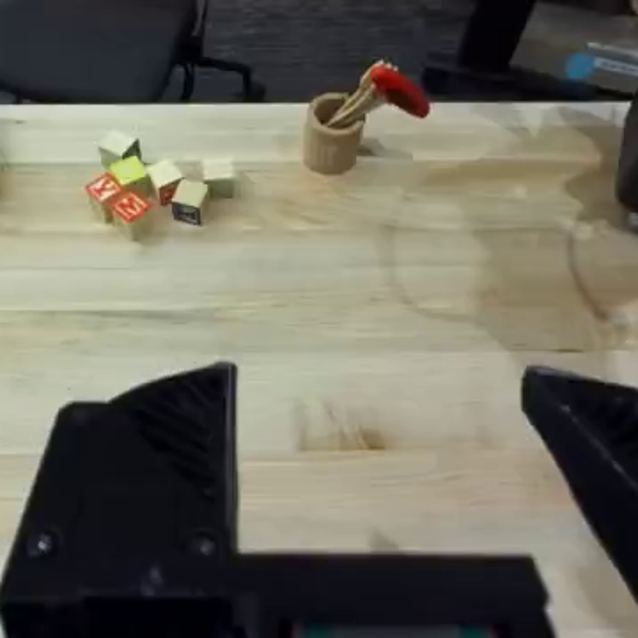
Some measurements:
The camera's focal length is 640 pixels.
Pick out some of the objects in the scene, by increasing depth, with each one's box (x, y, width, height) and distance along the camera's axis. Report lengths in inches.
wooden letter block: [112, 191, 39, 48]; 24.4 in
wooden letter block: [172, 179, 37, 46]; 24.7 in
wooden letter block: [85, 174, 36, 49]; 25.0 in
wooden letter block: [147, 160, 36, 46]; 25.3 in
wooden letter block: [110, 156, 42, 41]; 25.3 in
wooden letter block: [202, 160, 35, 38]; 25.3 in
small wooden cup: [303, 92, 62, 83]; 25.8 in
wooden letter block: [97, 131, 43, 37]; 26.0 in

